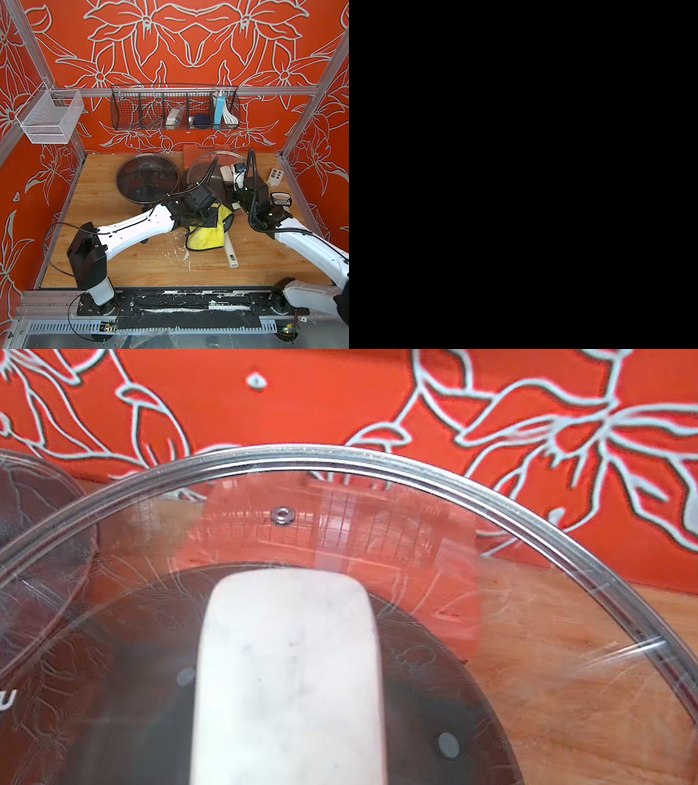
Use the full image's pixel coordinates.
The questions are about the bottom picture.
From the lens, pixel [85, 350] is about 465 millimetres away.
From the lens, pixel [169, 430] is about 510 millimetres away.
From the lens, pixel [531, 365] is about 426 millimetres away.
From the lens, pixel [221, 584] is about 105 millimetres away.
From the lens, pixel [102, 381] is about 484 millimetres away.
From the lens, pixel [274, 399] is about 474 millimetres away.
